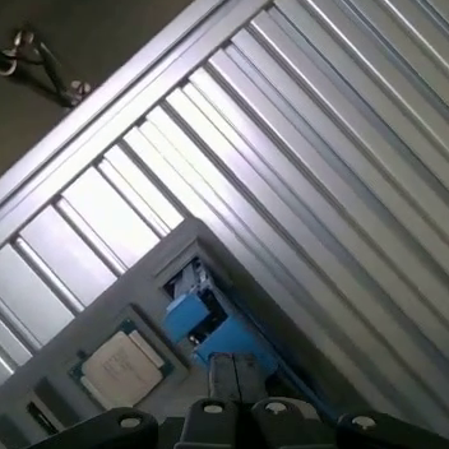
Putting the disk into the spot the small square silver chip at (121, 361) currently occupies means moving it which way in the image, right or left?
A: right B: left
B
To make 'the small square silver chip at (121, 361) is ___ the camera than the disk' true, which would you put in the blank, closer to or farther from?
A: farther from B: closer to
A
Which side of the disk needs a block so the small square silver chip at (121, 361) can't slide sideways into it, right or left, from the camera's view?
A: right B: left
B
